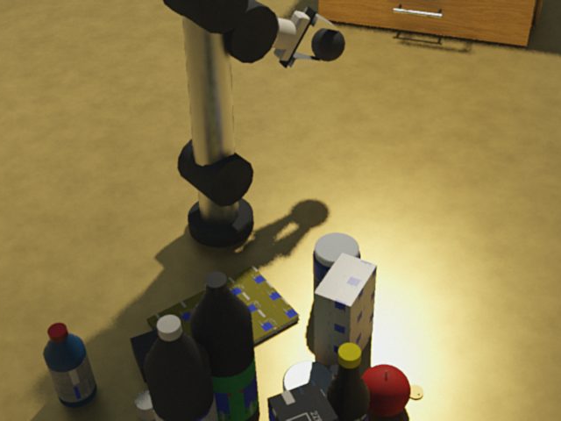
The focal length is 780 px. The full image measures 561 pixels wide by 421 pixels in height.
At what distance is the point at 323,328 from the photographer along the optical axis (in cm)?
126.7

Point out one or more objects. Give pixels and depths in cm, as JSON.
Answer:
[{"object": "cylinder", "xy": [145, 406], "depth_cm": 123.5}, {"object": "box", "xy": [344, 308], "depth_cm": 121.0}, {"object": "bottle", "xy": [228, 349], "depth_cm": 108.3}]

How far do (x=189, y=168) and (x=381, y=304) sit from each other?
436 millimetres

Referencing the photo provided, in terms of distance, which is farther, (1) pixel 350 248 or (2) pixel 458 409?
(1) pixel 350 248

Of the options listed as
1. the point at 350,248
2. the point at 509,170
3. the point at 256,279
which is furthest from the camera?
the point at 509,170

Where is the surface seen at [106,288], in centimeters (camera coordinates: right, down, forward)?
(-33.0, 14.9, 147.7)

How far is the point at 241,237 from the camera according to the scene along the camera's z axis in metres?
1.55

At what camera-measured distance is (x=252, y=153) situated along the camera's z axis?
5.851ft

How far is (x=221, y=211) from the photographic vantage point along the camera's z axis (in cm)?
152.4

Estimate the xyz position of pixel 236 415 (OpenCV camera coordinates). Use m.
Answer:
(-0.067, 0.309, 1.184)

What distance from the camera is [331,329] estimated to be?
1257mm

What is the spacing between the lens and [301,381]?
126.0cm

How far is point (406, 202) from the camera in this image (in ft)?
5.37

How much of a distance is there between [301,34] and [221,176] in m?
0.30

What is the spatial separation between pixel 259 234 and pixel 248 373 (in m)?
0.47

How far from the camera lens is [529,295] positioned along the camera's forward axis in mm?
1431

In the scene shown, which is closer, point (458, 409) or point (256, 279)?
point (458, 409)

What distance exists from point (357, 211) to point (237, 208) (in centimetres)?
25.0
